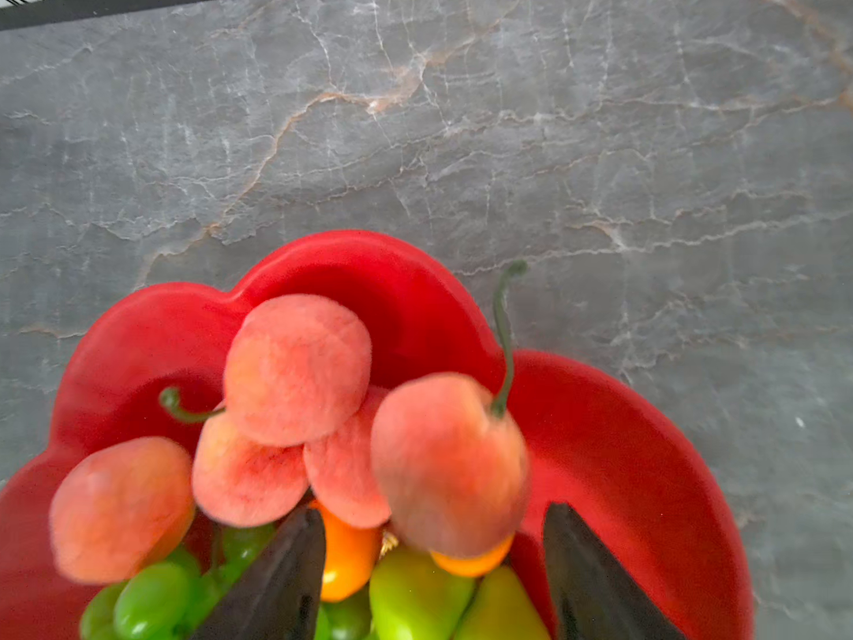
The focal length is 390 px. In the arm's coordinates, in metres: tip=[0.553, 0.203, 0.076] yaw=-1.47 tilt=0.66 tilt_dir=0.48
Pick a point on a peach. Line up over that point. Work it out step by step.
Peach: pixel (447, 463)
Going straight down, the gripper lands at: (427, 525)
Offset right in the image ≈ 0.007 m
Offset up in the image ≈ 0.015 m
Image right, in the arm's axes = (cos(yaw), sin(yaw)) = (cos(-1.47), sin(-1.47)) = (0.101, -0.995)
Image up, in the arm's axes = (-sin(yaw), cos(yaw)) = (0.995, 0.101)
Move = offset right · image right + offset up · image up = 0.007 · (0.101, -0.995) + 0.015 · (0.995, 0.101) = (0.016, -0.005) m
Goal = tip + move = (0.553, 0.203) + (0.016, -0.005) = (0.569, 0.198) m
Length of the move = √(0.016² + (-0.005)²) = 0.017 m
Lined up to begin with (within 0.02 m)? 0.017 < 0.02, so yes
